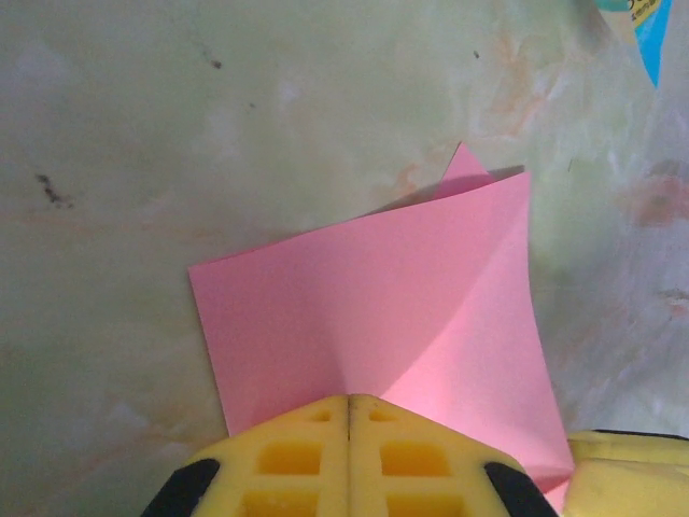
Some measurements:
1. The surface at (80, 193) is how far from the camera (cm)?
5.8 centimeters.
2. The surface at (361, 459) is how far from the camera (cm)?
6.4 centimeters.
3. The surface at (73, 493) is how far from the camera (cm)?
6.4 centimeters.
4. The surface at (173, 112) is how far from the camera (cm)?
6.4 centimeters.
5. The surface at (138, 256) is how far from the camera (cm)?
6.4 centimeters.
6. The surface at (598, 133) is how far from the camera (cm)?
14.7 centimeters.
